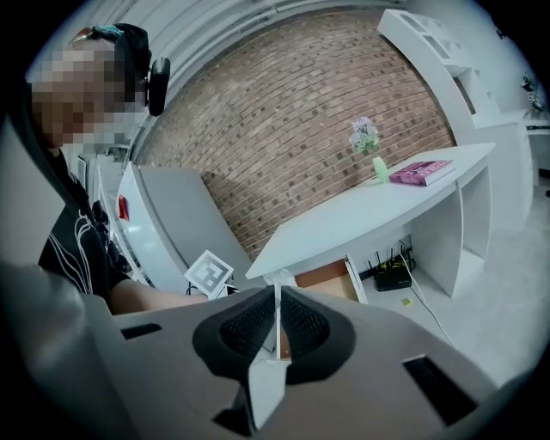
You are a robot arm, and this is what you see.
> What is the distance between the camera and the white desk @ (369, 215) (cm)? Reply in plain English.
38.6 centimeters, roughly.
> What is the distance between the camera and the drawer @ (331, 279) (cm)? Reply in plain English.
51.2 centimeters, roughly.
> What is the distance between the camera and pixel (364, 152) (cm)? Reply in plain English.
78.4 centimeters, roughly.
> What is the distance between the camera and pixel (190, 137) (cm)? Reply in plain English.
101.4 centimeters, roughly.
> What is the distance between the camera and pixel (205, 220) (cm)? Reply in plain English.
87.2 centimeters, roughly.
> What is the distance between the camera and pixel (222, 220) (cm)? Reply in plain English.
104.0 centimeters, roughly.
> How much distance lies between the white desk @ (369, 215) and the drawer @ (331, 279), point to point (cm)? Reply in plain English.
That's roughly 31.4 centimeters.
